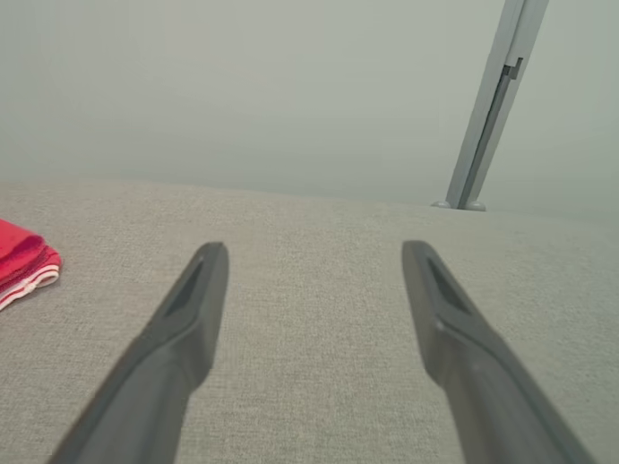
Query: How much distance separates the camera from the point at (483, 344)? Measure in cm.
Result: 7.4 centimetres or so.
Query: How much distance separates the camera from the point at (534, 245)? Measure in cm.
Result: 43.3 centimetres or so.
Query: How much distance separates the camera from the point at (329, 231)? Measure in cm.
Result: 41.3 centimetres or so.
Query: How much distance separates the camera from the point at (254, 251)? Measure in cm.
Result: 36.5 centimetres or so.
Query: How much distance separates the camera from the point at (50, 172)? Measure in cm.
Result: 74.7 centimetres or so.
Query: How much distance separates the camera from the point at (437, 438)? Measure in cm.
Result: 23.5 centimetres or so.
